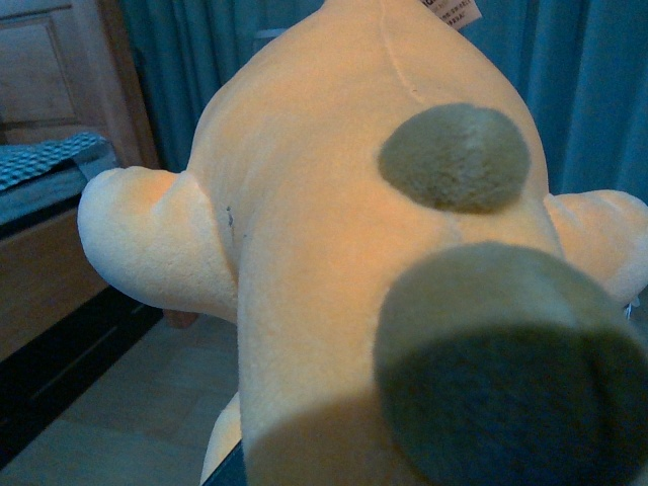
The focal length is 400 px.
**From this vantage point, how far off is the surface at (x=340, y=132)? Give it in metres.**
0.074 metres

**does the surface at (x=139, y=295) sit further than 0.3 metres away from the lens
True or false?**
false

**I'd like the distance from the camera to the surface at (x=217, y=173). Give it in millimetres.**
105 millimetres

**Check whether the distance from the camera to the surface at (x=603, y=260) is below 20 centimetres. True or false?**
true

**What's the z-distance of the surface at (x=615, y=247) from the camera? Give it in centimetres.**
12.4 centimetres

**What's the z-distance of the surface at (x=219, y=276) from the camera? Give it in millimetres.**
106 millimetres

